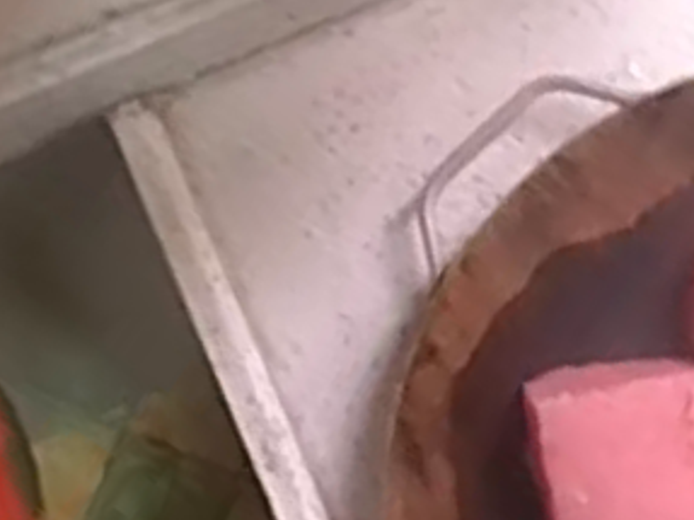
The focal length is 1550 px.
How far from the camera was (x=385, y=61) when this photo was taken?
1.928 feet

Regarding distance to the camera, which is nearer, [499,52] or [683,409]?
[683,409]

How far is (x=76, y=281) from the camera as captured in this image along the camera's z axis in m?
1.302

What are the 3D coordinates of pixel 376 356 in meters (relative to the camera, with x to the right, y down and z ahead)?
(0.011, 0.036, 0.570)

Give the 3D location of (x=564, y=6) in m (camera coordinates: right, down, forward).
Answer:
(0.083, -0.097, 0.588)

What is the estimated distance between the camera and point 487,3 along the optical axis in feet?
1.932

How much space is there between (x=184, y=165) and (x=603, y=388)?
18.8 cm

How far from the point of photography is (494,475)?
51.9 cm

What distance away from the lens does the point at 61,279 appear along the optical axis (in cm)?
130.2

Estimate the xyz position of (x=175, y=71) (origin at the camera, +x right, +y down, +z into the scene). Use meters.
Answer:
(-0.063, -0.070, 0.581)

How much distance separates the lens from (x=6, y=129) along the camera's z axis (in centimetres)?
54.7

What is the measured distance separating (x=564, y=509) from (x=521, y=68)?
181 millimetres

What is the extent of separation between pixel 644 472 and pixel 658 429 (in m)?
0.014

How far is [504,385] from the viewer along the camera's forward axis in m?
0.526

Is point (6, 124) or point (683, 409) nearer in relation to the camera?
point (683, 409)

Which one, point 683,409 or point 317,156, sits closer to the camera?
point 683,409

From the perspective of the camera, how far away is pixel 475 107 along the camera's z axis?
58.2cm

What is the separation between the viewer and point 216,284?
57.2cm

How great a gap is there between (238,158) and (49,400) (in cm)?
76.9

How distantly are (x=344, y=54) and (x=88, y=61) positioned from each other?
0.101 m

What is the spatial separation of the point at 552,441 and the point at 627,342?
0.185ft
